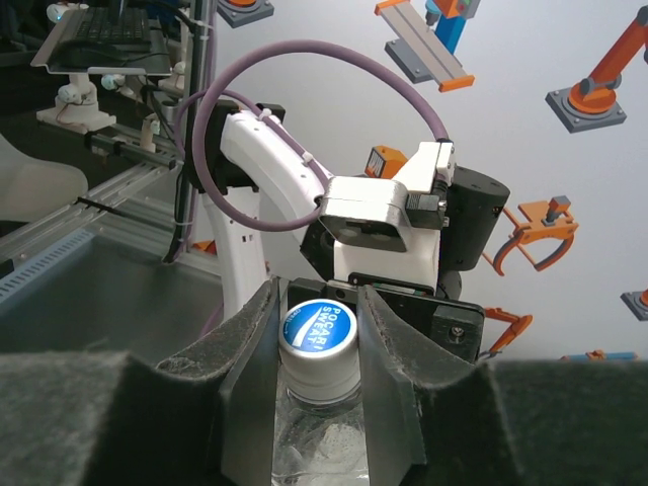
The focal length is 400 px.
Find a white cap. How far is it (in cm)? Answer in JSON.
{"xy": [318, 333], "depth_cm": 12.9}
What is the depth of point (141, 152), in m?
1.173
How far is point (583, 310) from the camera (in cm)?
78.6
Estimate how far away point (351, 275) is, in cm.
23.0
